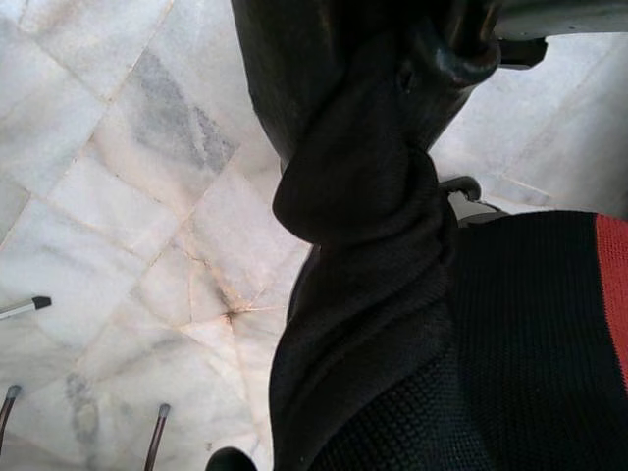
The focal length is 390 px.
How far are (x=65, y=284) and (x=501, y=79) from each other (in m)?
0.981

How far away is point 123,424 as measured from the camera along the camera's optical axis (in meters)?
1.023

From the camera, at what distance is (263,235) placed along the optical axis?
0.833 m

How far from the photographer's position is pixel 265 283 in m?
0.880

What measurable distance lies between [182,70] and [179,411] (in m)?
0.820

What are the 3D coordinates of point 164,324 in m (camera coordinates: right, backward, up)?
(-0.347, -0.906, -0.186)

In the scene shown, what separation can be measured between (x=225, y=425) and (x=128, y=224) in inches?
23.29

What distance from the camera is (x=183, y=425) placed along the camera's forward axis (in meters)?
1.037

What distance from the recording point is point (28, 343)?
933mm

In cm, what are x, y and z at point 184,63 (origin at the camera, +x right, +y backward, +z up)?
(-23.1, -69.8, 32.3)

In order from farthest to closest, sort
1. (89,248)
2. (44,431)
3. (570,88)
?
(44,431) → (89,248) → (570,88)

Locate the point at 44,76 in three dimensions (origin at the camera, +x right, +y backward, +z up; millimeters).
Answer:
(-492, -709, 306)

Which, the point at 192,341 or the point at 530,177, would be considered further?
the point at 192,341

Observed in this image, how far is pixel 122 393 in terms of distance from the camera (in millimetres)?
985

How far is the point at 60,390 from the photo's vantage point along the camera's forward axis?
98.1 centimetres

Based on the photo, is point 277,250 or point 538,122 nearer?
point 538,122

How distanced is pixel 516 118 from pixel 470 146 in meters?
0.093

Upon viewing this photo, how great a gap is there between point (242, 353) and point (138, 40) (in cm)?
68.9

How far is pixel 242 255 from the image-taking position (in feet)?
2.788

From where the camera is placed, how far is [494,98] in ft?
2.289

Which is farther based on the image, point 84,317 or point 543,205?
point 84,317

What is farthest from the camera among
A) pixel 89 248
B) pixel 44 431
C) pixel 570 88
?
pixel 44 431

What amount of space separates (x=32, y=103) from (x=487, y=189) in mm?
875
